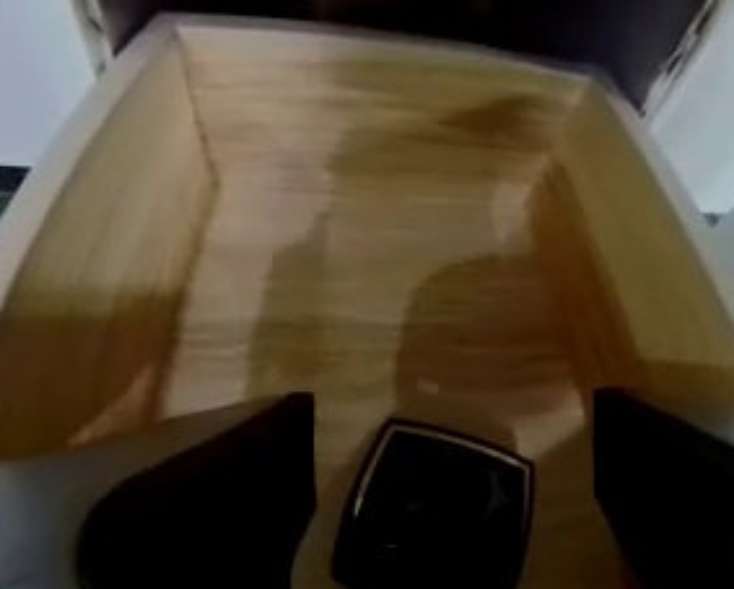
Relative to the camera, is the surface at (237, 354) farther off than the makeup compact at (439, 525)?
yes
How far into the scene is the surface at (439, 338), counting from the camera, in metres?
It's roughly 0.193 m from the lens.
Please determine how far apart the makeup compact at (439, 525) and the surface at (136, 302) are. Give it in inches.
~5.6 in
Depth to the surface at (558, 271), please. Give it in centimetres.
The surface at (558, 271) sits about 19.6 cm away.
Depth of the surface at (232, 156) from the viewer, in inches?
The depth is 8.1 in.
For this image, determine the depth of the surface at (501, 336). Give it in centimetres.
The surface at (501, 336) sits about 19.4 cm away.
